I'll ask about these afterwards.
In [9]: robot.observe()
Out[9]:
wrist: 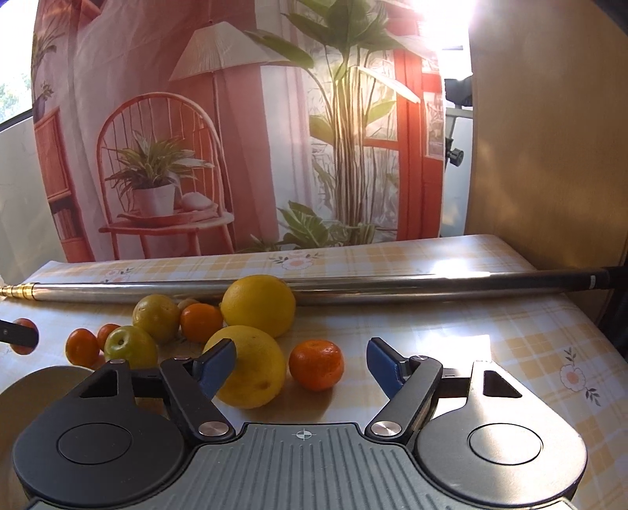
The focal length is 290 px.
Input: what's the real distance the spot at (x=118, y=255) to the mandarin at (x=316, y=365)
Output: 868 mm
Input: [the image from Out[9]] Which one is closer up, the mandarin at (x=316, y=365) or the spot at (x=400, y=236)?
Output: The mandarin at (x=316, y=365)
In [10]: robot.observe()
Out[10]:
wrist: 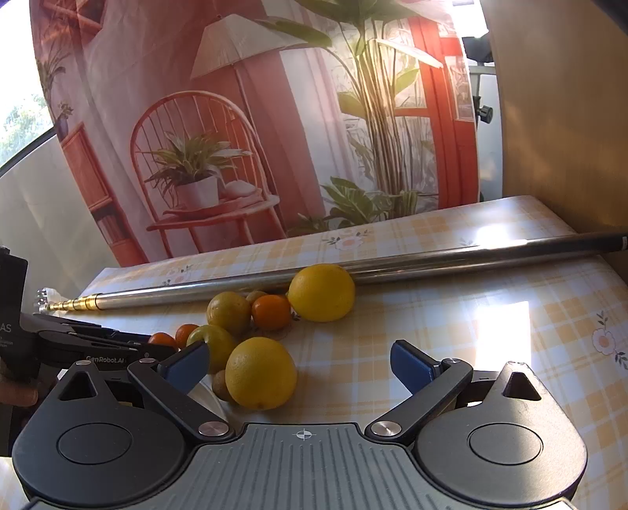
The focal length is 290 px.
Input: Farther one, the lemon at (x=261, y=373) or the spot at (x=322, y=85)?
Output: The spot at (x=322, y=85)
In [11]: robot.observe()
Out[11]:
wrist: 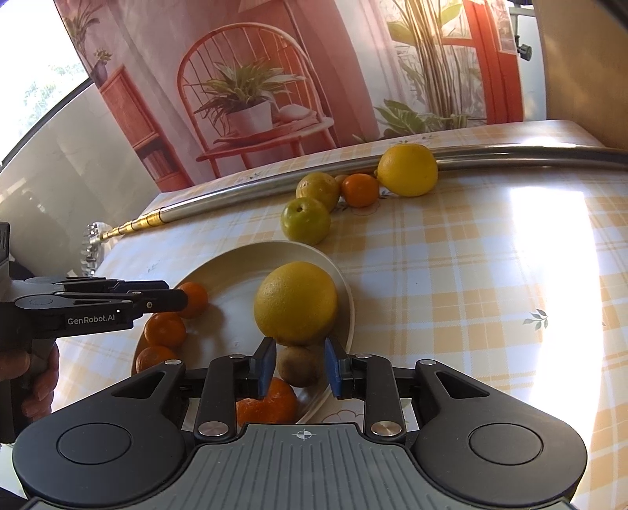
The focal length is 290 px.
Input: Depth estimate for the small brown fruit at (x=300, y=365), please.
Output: 169 mm
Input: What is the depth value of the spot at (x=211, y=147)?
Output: 839 mm
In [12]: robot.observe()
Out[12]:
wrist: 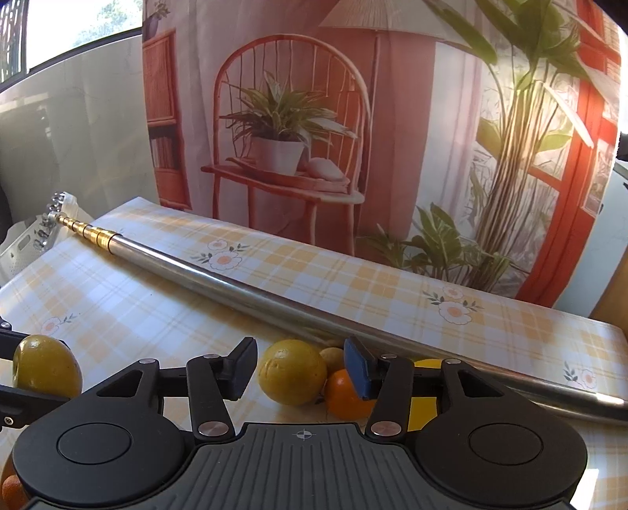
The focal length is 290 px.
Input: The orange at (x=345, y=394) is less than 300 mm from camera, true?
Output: Yes
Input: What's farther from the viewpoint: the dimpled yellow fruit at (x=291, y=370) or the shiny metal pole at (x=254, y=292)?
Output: The shiny metal pole
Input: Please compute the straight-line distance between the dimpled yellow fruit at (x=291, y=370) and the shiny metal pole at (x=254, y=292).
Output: 96 mm
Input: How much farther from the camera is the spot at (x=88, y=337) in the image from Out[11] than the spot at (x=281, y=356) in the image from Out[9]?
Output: 150 mm
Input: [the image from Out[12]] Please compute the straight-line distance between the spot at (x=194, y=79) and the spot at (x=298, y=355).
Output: 762 mm
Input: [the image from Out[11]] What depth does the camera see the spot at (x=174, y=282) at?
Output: 336 mm
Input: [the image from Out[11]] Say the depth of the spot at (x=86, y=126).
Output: 905 mm
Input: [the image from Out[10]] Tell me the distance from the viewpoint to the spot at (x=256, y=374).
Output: 198 mm
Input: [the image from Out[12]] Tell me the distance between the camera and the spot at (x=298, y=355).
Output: 185 mm
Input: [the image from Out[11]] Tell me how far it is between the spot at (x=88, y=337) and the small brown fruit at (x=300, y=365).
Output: 350 mm
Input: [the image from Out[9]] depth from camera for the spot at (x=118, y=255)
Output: 806 mm
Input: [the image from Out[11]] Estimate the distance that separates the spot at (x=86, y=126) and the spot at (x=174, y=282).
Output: 1172 mm
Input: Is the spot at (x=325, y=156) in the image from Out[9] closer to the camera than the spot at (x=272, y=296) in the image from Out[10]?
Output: No
